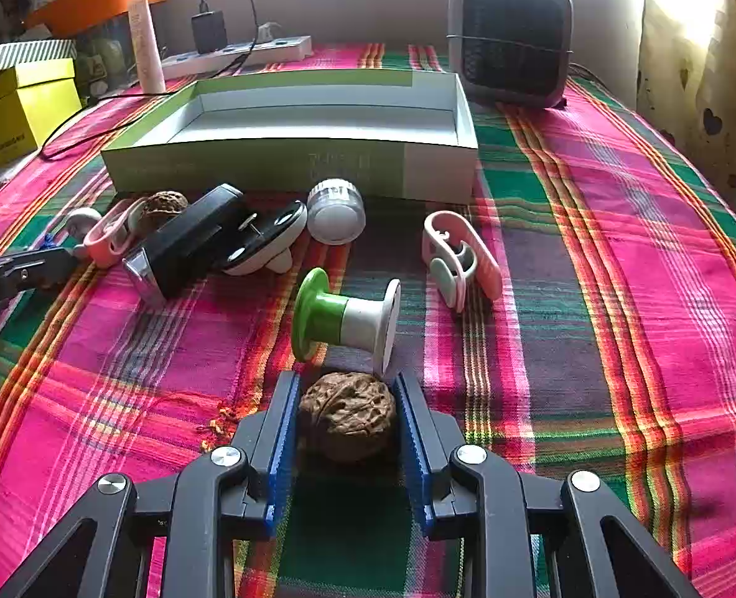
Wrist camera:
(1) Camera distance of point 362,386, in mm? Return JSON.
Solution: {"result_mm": 109}
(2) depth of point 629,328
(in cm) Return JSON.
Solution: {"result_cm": 14.4}
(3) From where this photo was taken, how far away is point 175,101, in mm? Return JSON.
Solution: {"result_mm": 272}
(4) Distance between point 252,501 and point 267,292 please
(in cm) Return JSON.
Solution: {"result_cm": 10.5}
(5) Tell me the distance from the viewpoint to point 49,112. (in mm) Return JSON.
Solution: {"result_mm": 348}
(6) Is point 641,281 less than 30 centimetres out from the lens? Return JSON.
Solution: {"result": true}
